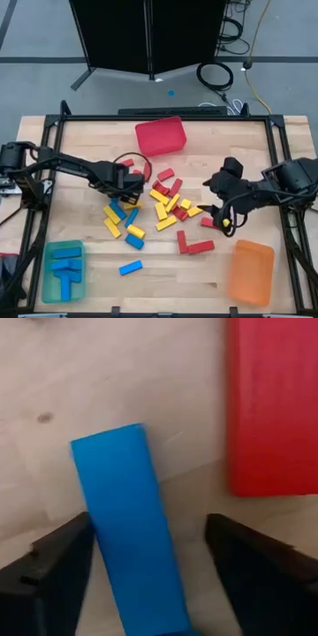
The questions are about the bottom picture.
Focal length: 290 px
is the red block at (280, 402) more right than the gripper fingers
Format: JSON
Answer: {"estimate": true}
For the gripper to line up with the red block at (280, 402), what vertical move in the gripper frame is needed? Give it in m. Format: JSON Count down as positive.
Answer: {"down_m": -0.049}
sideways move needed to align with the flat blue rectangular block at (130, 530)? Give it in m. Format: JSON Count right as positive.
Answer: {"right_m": -0.009}
